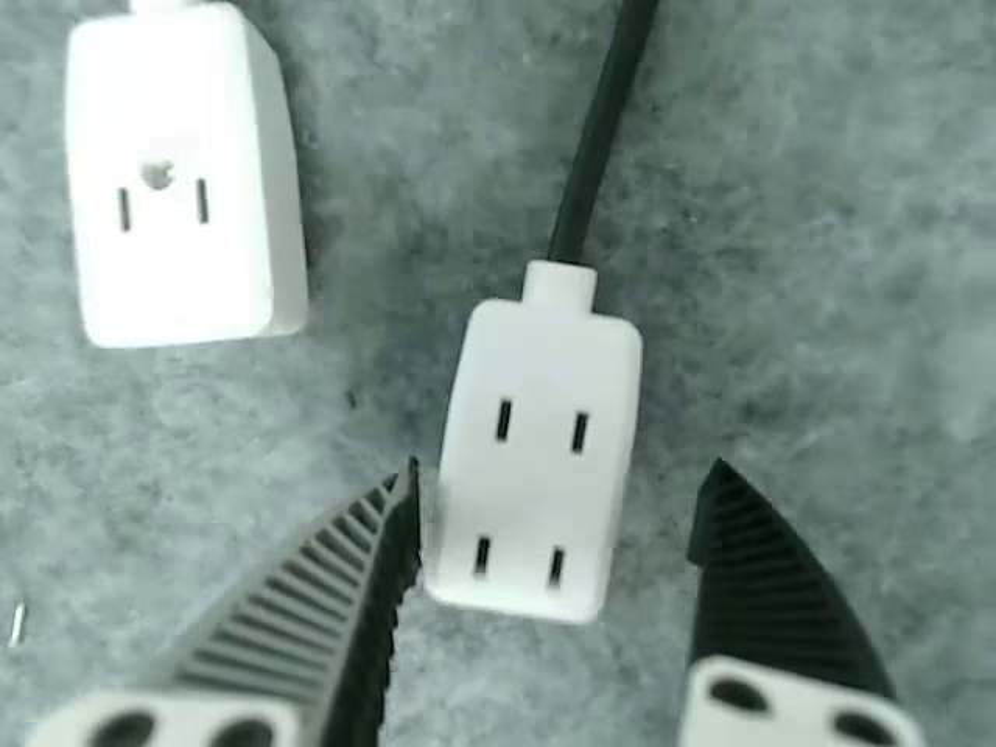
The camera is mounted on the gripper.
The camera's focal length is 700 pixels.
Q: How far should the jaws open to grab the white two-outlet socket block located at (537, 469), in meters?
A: about 0.029 m
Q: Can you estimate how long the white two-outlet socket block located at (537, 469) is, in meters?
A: about 0.056 m
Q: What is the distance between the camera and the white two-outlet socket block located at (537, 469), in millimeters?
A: about 109 mm
